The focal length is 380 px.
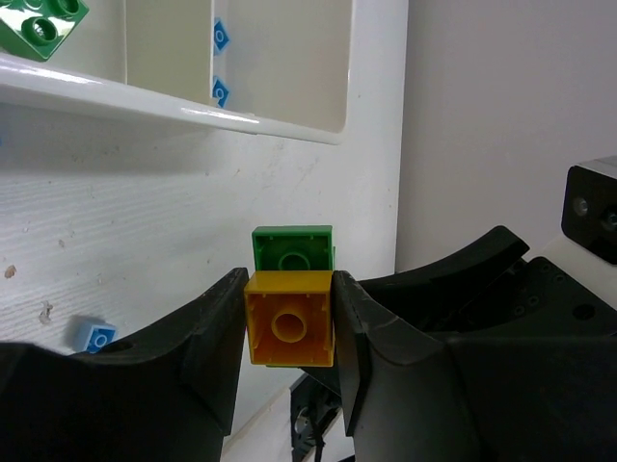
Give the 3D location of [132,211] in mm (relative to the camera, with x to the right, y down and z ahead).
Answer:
(-103, -15, 217)

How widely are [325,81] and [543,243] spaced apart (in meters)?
0.513

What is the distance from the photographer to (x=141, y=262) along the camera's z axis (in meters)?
0.227

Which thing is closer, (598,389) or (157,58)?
(598,389)

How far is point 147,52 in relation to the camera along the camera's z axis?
18.6 cm

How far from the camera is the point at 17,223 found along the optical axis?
0.169 m

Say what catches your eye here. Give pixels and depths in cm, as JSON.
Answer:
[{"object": "green brick", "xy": [291, 250], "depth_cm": 15.0}, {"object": "yellow-orange brick", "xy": [289, 330], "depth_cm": 13.9}]

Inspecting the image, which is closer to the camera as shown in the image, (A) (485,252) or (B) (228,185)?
(A) (485,252)

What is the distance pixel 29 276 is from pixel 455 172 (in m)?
0.599

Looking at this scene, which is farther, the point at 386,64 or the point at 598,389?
the point at 386,64

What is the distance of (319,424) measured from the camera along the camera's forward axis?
468 mm

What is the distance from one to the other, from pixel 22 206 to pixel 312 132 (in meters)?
0.141

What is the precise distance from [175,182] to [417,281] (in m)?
0.160

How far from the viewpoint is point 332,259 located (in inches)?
5.96

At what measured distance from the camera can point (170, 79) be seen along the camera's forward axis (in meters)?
0.180

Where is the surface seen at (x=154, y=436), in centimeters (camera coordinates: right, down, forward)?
(-2.5, 3.3, 6.1)

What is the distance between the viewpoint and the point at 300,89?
237 millimetres

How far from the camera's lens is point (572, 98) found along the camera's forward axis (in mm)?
523
